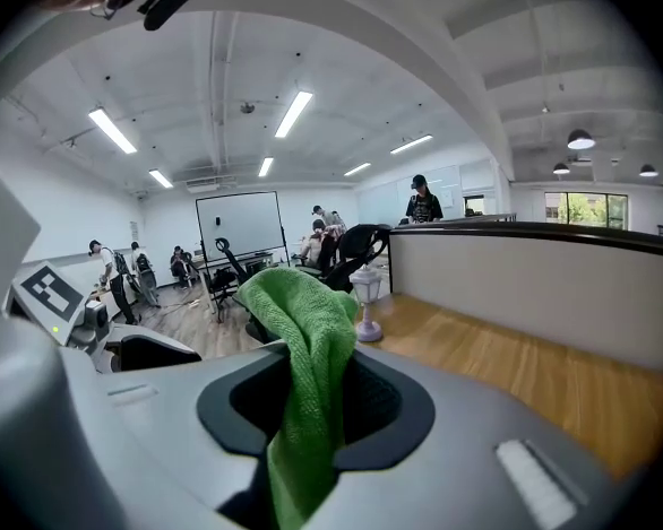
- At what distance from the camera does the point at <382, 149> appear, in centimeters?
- 509.8 centimeters
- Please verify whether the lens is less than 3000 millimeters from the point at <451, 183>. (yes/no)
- No
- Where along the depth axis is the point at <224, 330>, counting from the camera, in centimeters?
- 187.5 centimeters
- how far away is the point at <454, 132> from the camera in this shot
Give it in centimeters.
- 333.8 centimeters
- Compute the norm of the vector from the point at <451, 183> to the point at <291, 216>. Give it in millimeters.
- 4980 millimeters
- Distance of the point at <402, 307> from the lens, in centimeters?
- 54.8 centimeters
